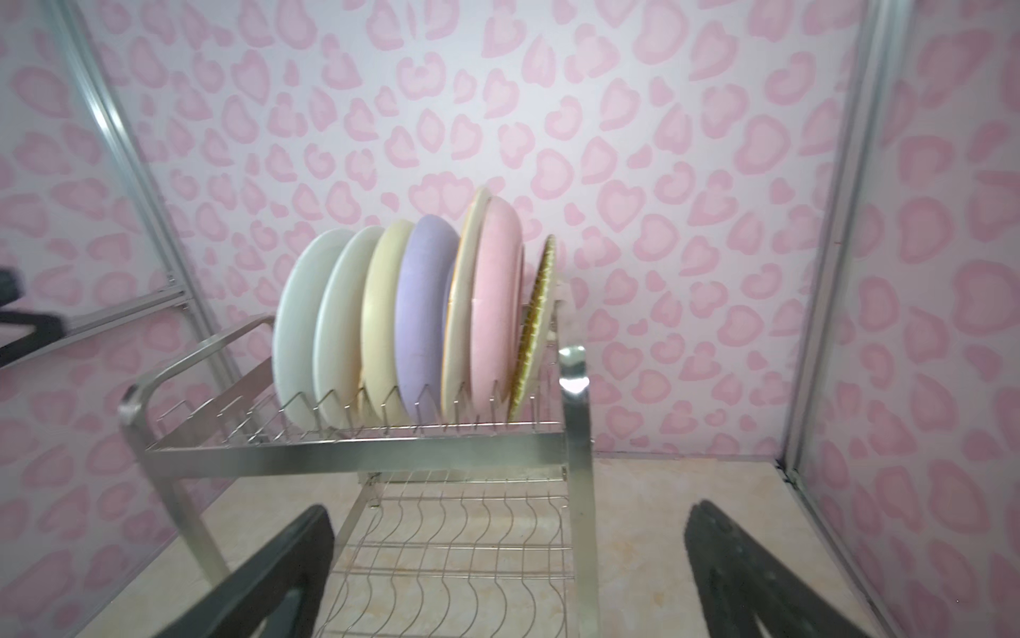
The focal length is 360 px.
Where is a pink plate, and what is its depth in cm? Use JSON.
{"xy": [501, 244], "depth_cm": 27.6}
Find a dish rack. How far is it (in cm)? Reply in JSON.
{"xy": [465, 548], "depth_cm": 57.9}
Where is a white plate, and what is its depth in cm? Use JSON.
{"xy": [338, 326], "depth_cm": 28.9}
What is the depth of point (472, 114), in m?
0.575
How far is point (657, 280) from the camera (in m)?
0.607
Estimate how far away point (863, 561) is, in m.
0.522
